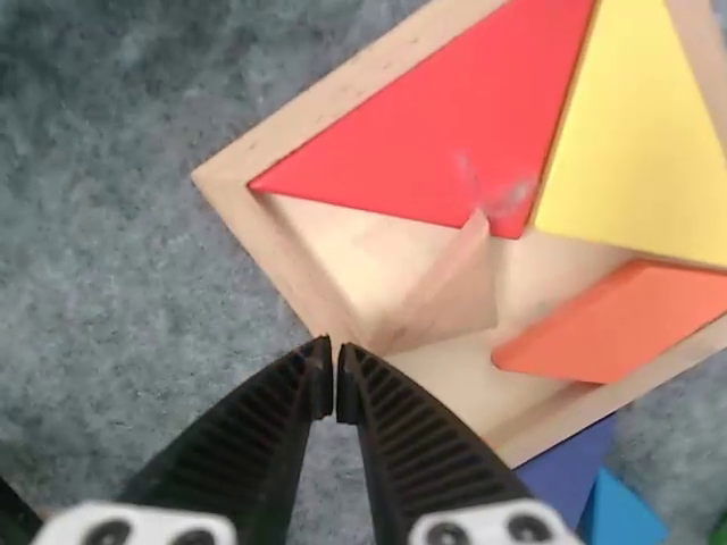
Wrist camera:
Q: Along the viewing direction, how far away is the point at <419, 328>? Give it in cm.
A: 14.3 cm.
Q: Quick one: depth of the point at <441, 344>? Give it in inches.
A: 5.8 in.
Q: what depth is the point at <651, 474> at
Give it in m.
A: 0.169 m.
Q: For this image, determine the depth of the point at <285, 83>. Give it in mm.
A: 127 mm.
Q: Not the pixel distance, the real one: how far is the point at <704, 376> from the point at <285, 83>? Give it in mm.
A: 151 mm.
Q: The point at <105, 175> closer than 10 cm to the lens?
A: No.
